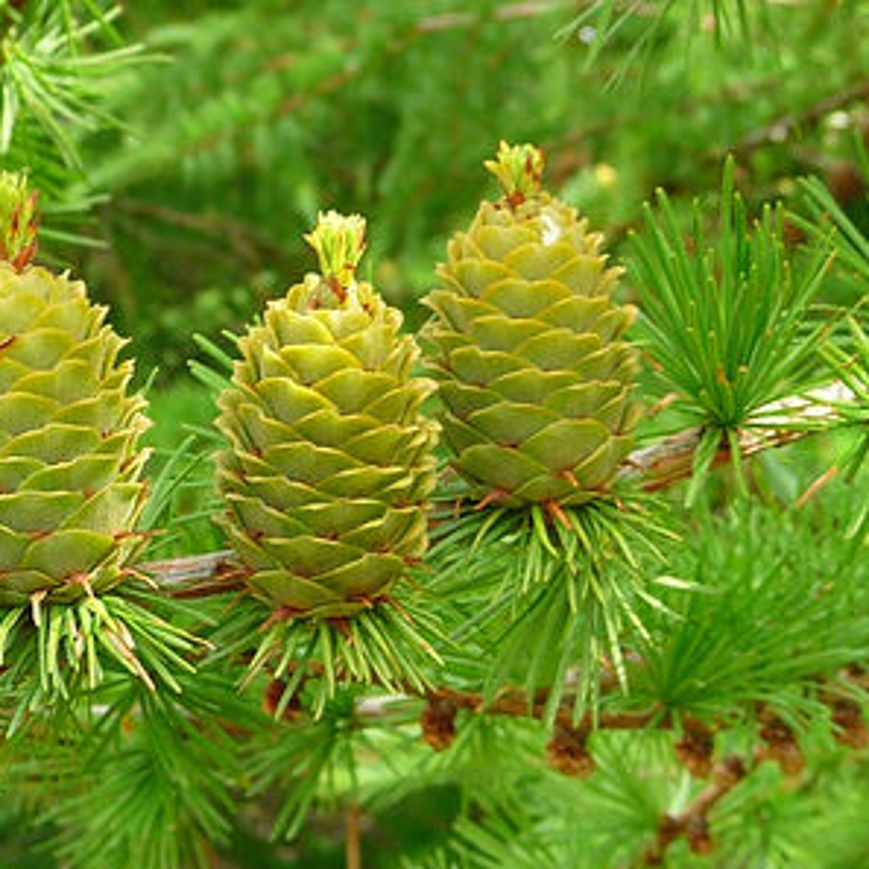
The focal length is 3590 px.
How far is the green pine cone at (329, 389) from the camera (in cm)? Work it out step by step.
Opposite edges: (329, 210), (329, 617)
Actual span ~ 4.3 cm
Apparent span = 617 - 210 = 407 px
Distance = focal length * actual span / apparent span = 3590 * 4.3 / 407 = 37.9 cm
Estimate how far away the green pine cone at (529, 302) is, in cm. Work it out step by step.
Opposite edges: (520, 145), (538, 505)
Actual span ~ 3.9 cm
Apparent span = sqrt((538 - 520)**2 + (505 - 145)**2) = 360 px
Distance = focal length * actual span / apparent span = 3590 * 3.9 / 360 = 38.9 cm
